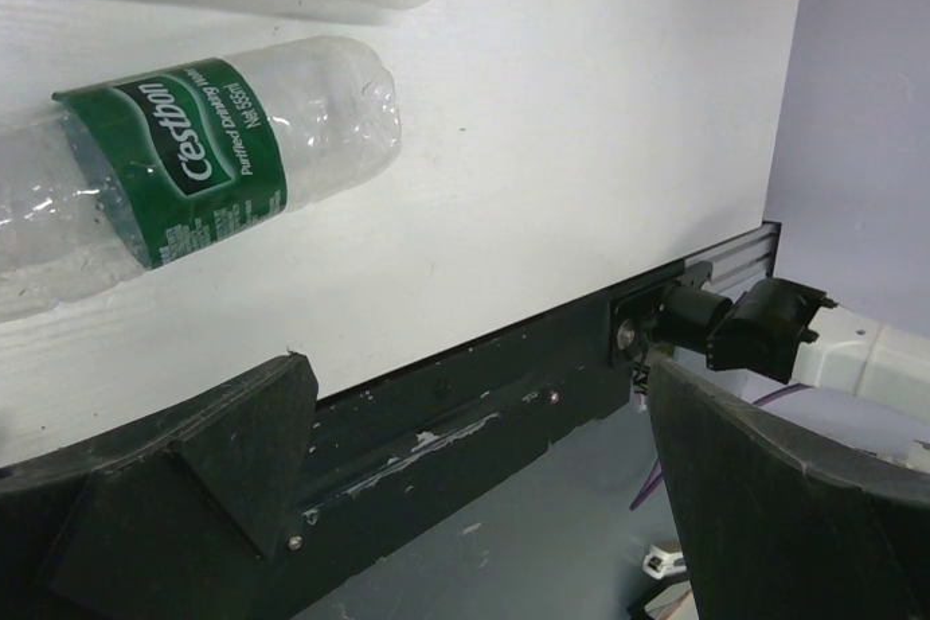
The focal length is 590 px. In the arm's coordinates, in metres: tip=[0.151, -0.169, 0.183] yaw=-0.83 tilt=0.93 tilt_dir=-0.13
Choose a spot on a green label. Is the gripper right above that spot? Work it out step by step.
Green label: at (174, 121)
Where the gripper would land: (210, 246)
Gap right in the image ≈ -0.025 m
Gap up in the image ≈ 0.058 m
Image right, in the arm's axes = (cos(yaw), sin(yaw)) = (cos(-0.83), sin(-0.83)) = (0.675, -0.738)
Image up, in the arm's axes = (-sin(yaw), cos(yaw)) = (0.738, 0.675)
Move = gap right * image right + gap up * image up = -0.025 * (0.675, -0.738) + 0.058 * (0.738, 0.675) = (0.026, 0.058) m
New position = tip + move = (0.151, -0.169) + (0.026, 0.058) = (0.177, -0.111) m
Length of the move = sqrt(0.026^2 + 0.058^2) = 0.064 m
Lined up (within 0.02 m)? 0.064 >= 0.02, so no
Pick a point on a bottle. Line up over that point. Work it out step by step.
Bottle: at (75, 192)
Where the gripper would land: (210, 246)
Gap right in the image ≈ -0.058 m
Gap up in the image ≈ 0.038 m
Image right, in the arm's axes = (cos(yaw), sin(yaw)) = (cos(-0.83), sin(-0.83)) = (0.675, -0.738)
Image up, in the arm's axes = (-sin(yaw), cos(yaw)) = (0.738, 0.675)
Move = gap right * image right + gap up * image up = -0.058 * (0.675, -0.738) + 0.038 * (0.738, 0.675) = (-0.011, 0.068) m
New position = tip + move = (0.151, -0.169) + (-0.011, 0.068) = (0.140, -0.101) m
Length of the move = sqrt((-0.011)^2 + 0.068^2) = 0.069 m
Lined up already (within 0.02 m)? 0.069 >= 0.02, so no
